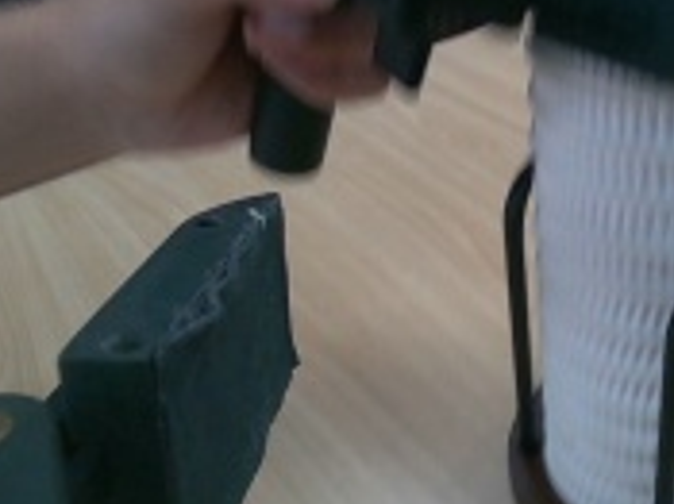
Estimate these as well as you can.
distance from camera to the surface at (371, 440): 0.35 m
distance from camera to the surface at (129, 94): 0.25 m
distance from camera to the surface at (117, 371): 0.07 m
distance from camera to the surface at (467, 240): 0.45 m
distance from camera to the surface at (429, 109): 0.59 m
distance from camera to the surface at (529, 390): 0.29 m
